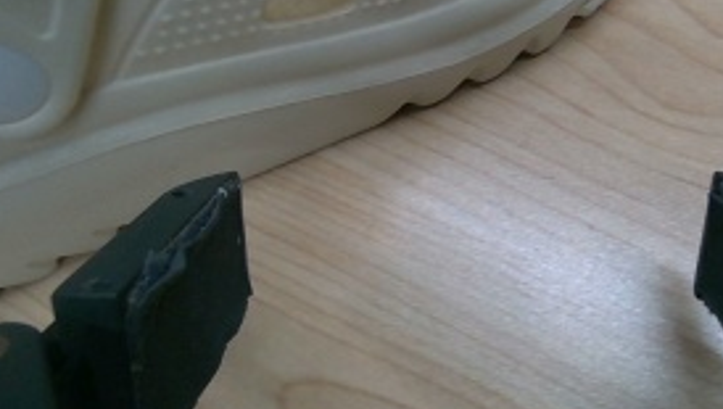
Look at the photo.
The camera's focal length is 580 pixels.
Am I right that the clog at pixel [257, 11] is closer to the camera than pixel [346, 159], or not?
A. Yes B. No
A.
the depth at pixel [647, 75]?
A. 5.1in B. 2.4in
A.
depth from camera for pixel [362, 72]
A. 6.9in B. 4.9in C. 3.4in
B.
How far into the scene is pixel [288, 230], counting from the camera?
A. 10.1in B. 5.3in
B.
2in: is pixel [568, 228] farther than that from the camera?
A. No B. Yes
B.
